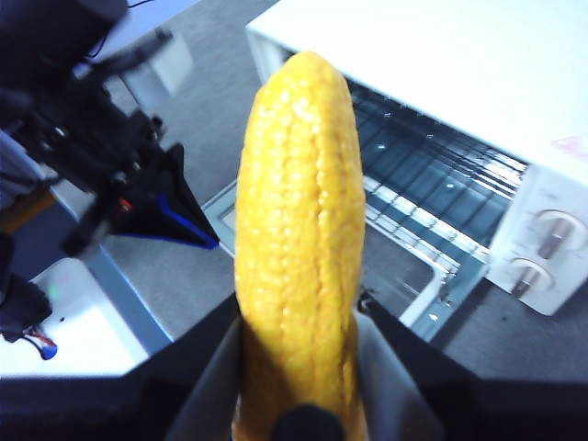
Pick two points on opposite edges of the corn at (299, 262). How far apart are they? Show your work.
True size ≈ 8.8 cm
Edge pixels: (299, 53), (299, 403)
Apparent size = 403 - 53 = 350 px
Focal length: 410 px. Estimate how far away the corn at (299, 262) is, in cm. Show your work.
Depth = focal length * true size / apparent size = 410 * 8.8 / 350 = 10.3 cm
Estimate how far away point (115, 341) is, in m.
0.464
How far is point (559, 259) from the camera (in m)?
0.323
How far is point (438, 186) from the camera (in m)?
0.475
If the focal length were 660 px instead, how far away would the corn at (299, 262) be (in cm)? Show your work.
Depth = focal length * true size / apparent size = 660 * 8.8 / 350 = 16.6 cm
